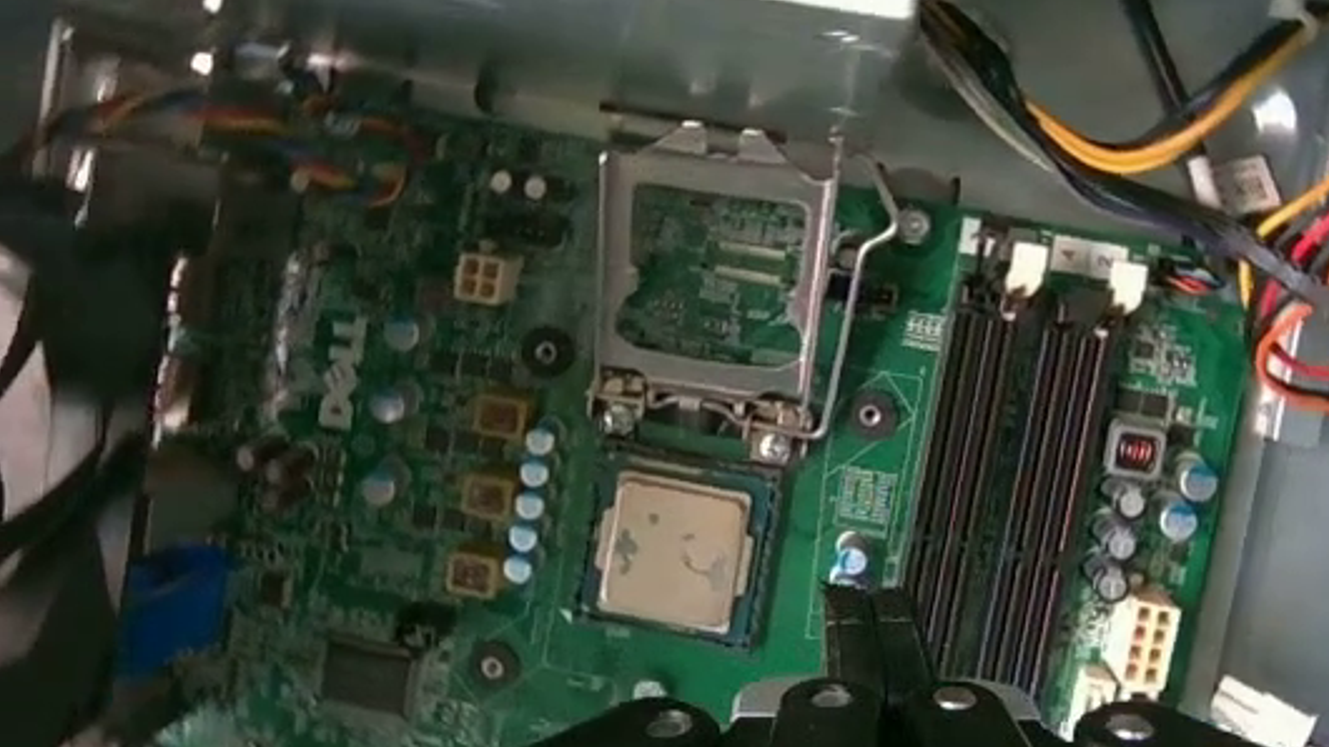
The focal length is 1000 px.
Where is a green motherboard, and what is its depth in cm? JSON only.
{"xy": [480, 560], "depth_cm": 21.9}
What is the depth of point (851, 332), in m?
0.222
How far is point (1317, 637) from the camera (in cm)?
23.5
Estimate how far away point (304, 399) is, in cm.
22.8
